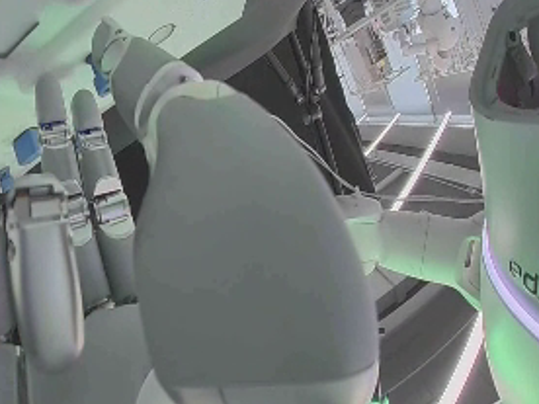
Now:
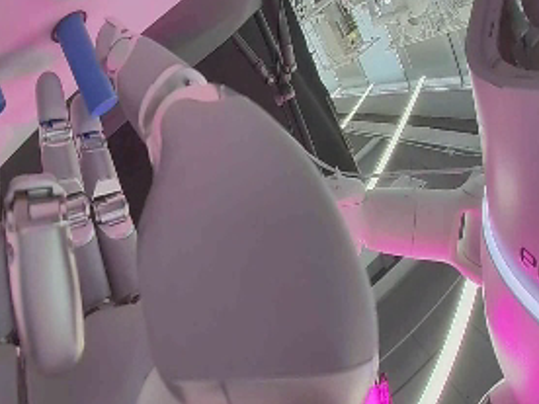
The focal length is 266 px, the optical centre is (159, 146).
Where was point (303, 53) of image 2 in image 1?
[332, 76]
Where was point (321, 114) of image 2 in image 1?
[345, 137]
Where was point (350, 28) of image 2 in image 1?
[379, 55]
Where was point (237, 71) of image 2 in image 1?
[269, 87]
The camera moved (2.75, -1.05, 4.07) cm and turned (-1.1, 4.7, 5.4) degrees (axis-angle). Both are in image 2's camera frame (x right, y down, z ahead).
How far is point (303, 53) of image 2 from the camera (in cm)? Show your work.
In image 1: (332, 76)
Lens distortion: too large to triangulate
Estimated depth ≈ 136.4 cm
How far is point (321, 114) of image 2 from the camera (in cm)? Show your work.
In image 1: (345, 137)
Lens distortion: too large to triangulate
Estimated depth ≈ 138.1 cm
